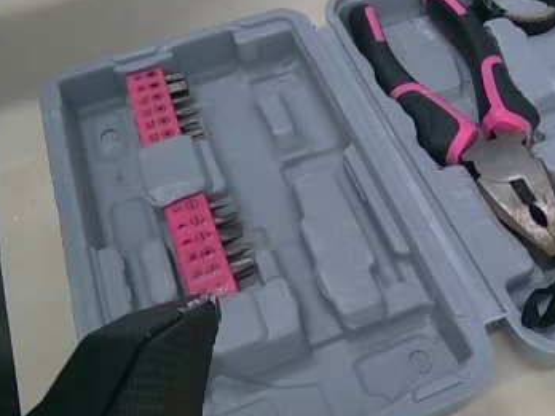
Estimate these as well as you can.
Q1. Of pixel 342,311 and pixel 292,21, which one is farther from the camera?
A1. pixel 292,21

Q2. If I'm looking through this camera, how far away is pixel 31,362, in millimeters? Just the number.
A2. 228

Q3. From the camera's viewpoint, is pixel 21,332 closer in than pixel 230,5? True or false?
A3. true

Q4. Looking at this photo, what's the depth of pixel 434,78, in millimeters? Just the number.
A4. 276

Q5. For this image, determine the depth of pixel 329,5. Answer in millimeters. Just the number.
A5. 298

Q6. what is distance between pixel 329,5 and pixel 21,332
Answer in millimeters. Just the number.
A6. 190

